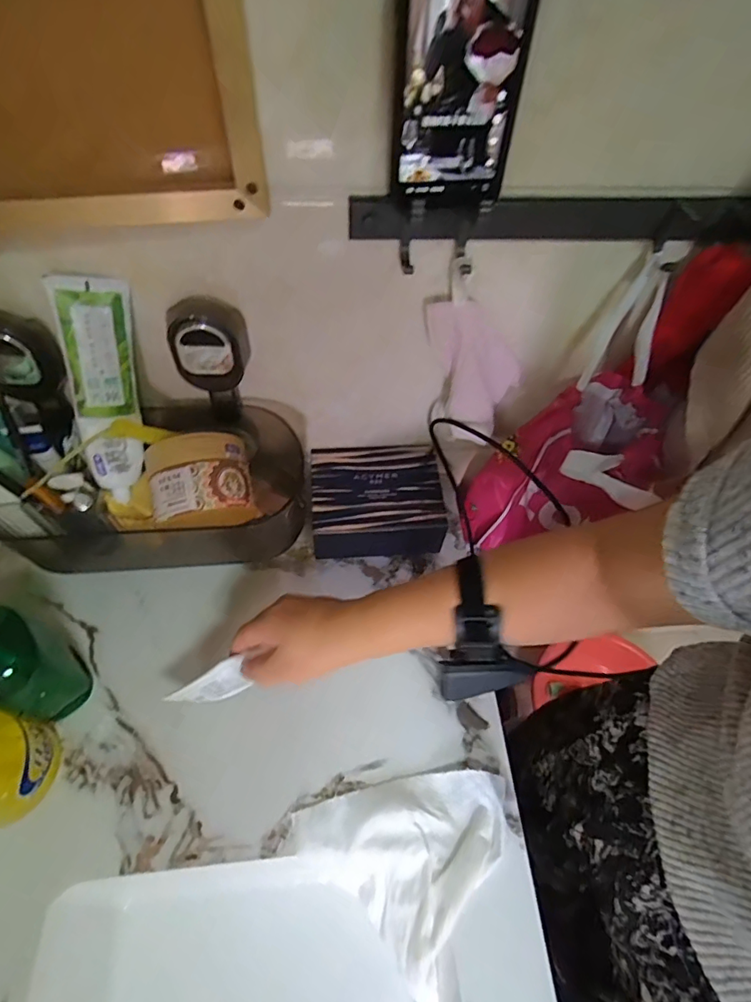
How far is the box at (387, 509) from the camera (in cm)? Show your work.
Edges: (310, 503), (445, 504)
Real size ≈ 16.1 cm
Size in pixels = √((445 − 310)² + (504 − 503)²) = 135 px
Focal length ≈ 490 px
Depth = focal length × real size ÷ size in pixels = 490 × 16.1 ÷ 135 = 58.4 cm
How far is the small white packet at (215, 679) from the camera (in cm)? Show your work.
Edges: (167, 701), (243, 656)
Real size ≈ 8.1 cm
Size in pixels = √((243 − 167)² + (701 − 656)²) = 88 px
Depth = focal length × real size ÷ size in pixels = 490 × 8.1 ÷ 88 = 45.1 cm
